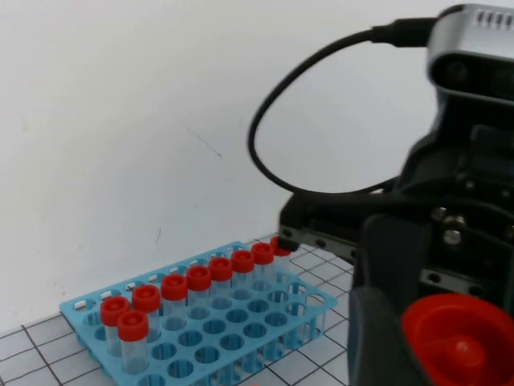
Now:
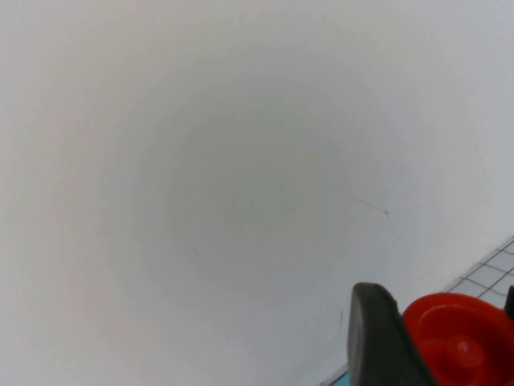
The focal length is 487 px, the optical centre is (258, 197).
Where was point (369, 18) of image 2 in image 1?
out of view
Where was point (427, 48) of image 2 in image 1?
[291, 13]
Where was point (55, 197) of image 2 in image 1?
out of view
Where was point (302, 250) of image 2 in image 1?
[139, 151]
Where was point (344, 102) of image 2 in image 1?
[207, 30]
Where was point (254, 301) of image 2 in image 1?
[81, 182]
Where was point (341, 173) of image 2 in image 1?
[191, 94]
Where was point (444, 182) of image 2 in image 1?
[283, 138]
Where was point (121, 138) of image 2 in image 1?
out of view
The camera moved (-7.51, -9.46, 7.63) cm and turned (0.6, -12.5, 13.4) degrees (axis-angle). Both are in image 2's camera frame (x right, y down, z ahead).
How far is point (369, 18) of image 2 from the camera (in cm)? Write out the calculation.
In image 1: out of view, so can't triangulate
Depth by eye ≈ 55.4 cm
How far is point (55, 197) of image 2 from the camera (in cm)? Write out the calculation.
In image 1: out of view, so can't triangulate
Depth by eye ≈ 40.6 cm
